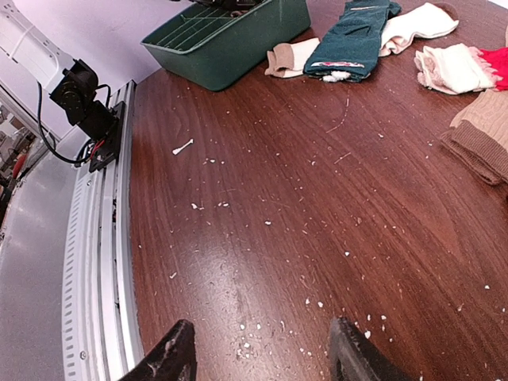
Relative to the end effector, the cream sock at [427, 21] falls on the right.
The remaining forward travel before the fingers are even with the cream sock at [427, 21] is 29 centimetres.
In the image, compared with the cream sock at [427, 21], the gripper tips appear lower.
